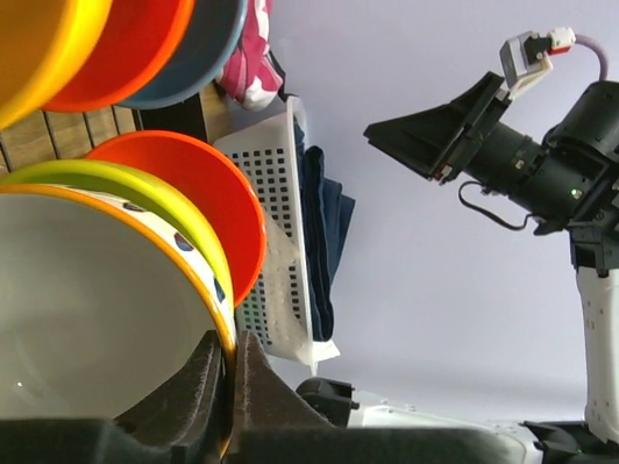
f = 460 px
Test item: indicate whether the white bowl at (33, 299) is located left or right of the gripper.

left

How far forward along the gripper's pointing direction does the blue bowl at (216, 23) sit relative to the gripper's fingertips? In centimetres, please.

~16.7 centimetres

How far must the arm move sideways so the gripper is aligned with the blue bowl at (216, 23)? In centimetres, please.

1.1 centimetres to the left

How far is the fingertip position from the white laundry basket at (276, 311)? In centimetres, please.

~42.8 centimetres

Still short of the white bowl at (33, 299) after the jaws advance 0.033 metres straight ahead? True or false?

false

